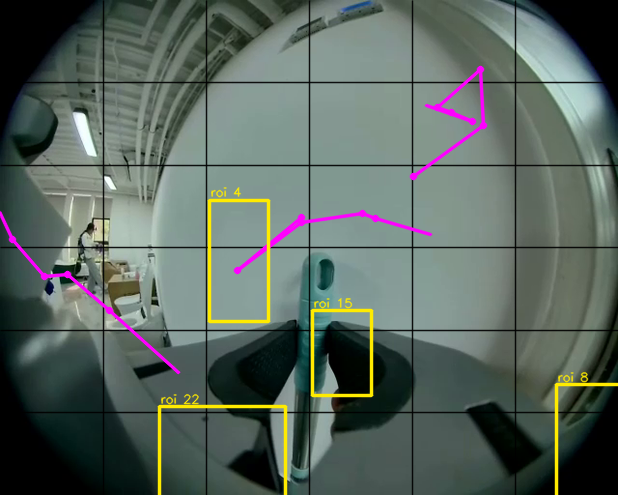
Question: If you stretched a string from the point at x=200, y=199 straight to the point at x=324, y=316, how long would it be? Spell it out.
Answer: Thirty centimetres

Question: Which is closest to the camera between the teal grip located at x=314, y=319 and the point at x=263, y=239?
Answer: The teal grip located at x=314, y=319

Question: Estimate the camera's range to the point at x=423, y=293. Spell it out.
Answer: Seven centimetres

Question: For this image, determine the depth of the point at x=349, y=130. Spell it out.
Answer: Ten centimetres

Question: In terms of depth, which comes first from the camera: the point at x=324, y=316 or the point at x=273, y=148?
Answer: The point at x=324, y=316

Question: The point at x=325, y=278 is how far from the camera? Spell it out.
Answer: Ten centimetres

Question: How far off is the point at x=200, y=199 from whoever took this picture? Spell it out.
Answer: Twenty-four centimetres

